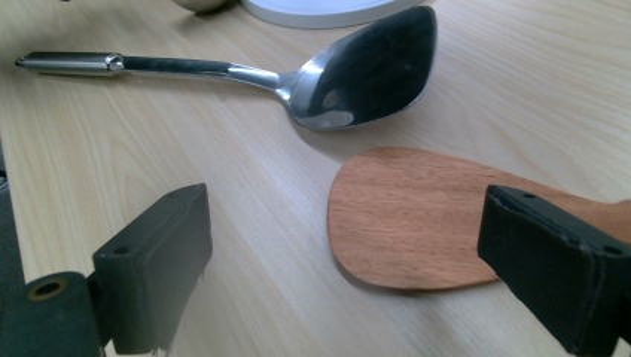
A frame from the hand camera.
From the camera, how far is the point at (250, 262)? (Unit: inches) Roughly 6.4 in from the viewpoint.
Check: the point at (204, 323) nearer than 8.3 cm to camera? Nope.
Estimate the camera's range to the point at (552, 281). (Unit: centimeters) I'd say 6.9 cm.
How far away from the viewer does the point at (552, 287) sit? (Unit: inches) Roughly 2.7 in from the viewpoint.
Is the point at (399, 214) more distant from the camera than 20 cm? Nope.
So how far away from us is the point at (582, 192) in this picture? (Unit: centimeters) 15.7 cm or so.
